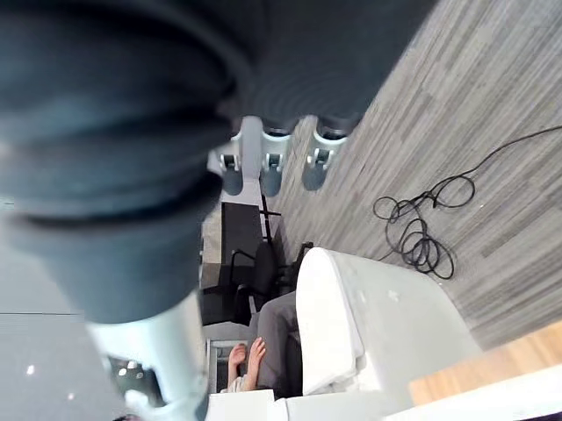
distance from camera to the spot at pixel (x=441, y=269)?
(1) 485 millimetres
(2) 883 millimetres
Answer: 2
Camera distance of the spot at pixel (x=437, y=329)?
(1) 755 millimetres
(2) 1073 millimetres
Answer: 1
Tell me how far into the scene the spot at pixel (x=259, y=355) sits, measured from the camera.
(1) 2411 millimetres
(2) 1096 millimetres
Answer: 2
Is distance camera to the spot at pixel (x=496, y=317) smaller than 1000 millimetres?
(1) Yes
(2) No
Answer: 1
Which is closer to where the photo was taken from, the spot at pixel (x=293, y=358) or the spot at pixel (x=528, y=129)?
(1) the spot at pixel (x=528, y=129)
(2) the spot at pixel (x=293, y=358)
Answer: 1
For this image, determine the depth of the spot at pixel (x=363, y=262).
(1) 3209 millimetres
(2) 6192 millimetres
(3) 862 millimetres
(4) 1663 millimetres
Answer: 3
